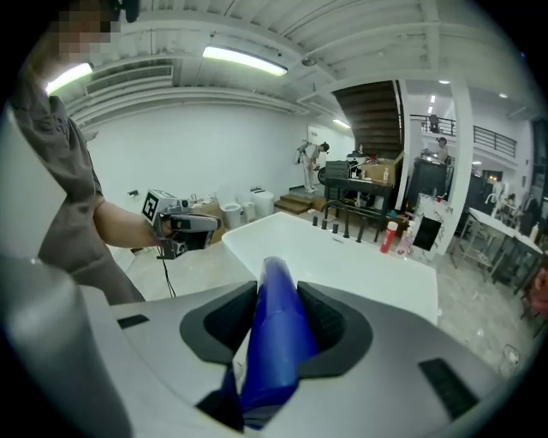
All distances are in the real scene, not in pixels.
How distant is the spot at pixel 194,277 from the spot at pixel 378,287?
180.7 cm.
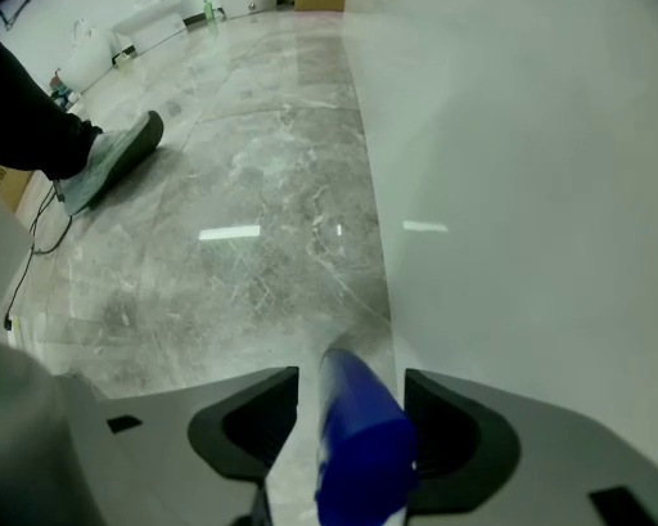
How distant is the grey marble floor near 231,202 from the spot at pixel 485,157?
30.2 cm.
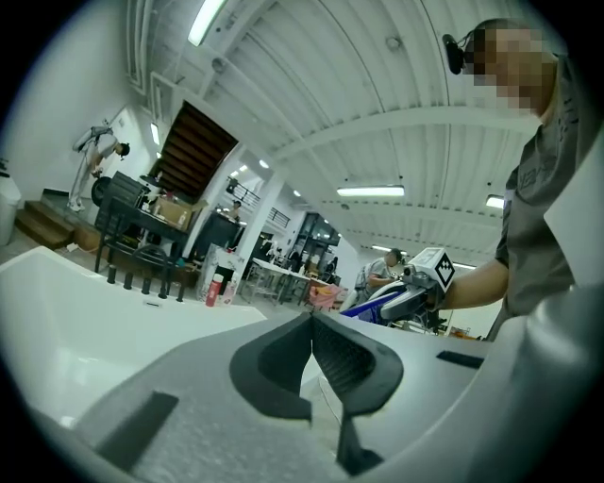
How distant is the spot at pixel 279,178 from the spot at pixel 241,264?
184.0 cm.
